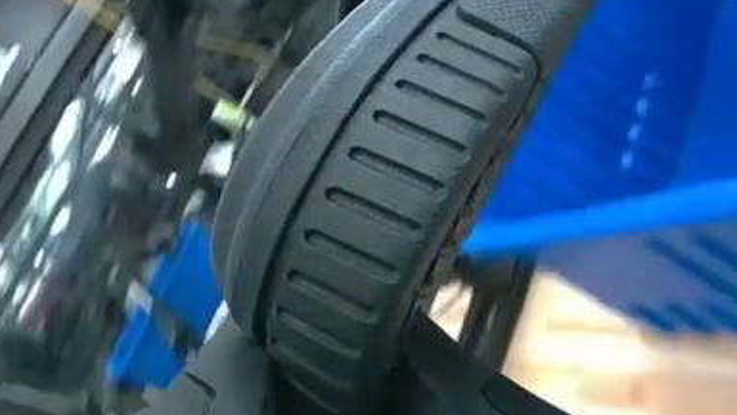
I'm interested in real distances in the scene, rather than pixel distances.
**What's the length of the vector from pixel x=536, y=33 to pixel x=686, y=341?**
Approx. 55.9 cm.

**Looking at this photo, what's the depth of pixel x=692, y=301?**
Approx. 49.8 cm.

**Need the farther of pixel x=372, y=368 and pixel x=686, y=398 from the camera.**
Pixel x=686, y=398.

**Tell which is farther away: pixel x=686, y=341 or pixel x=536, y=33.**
Pixel x=686, y=341.

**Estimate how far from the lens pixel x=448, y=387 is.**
Approx. 7.4 cm.

